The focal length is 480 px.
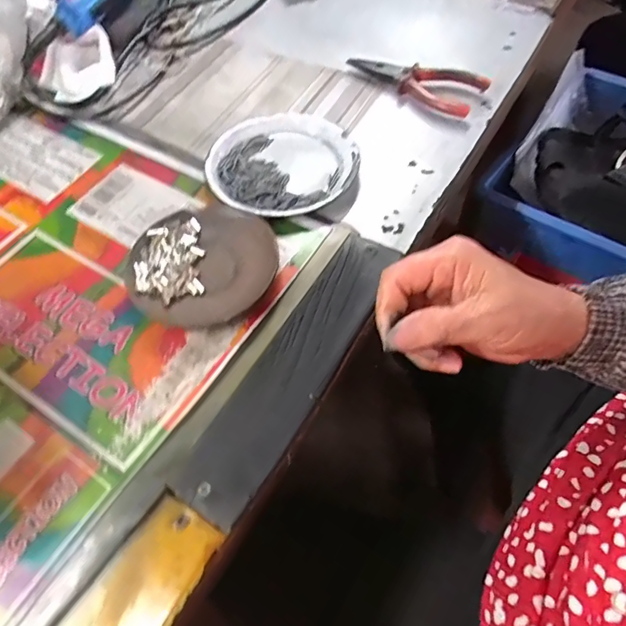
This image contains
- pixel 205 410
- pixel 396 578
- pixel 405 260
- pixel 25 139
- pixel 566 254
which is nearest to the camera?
pixel 405 260

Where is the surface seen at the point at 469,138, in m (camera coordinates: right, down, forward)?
(0.146, -0.163, 0.444)

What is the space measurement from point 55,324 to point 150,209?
128mm

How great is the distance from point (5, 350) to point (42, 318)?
0.112ft

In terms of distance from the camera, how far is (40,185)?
1.466 ft

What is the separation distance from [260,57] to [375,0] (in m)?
0.243

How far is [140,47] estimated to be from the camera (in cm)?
56.3

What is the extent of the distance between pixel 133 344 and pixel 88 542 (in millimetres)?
131

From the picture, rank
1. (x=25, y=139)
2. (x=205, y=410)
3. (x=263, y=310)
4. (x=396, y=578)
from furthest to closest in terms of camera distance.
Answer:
1. (x=396, y=578)
2. (x=25, y=139)
3. (x=263, y=310)
4. (x=205, y=410)

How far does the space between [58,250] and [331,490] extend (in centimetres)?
50.9

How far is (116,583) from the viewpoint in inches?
10.46

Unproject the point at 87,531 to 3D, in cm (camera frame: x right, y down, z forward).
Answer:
(-13.2, 12.8, 27.8)

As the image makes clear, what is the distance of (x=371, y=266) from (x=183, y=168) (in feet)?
0.692

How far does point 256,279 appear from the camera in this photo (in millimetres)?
362

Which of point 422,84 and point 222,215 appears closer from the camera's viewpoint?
point 222,215

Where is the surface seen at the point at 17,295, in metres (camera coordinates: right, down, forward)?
(-0.235, -0.014, 0.379)

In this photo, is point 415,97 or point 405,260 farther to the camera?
point 415,97

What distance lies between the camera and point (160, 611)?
25.9 centimetres

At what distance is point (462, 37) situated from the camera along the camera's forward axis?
2.064 ft

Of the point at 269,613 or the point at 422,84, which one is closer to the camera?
the point at 422,84

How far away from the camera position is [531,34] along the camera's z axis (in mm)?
545

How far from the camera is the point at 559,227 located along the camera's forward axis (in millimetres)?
506

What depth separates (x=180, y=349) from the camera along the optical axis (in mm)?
342
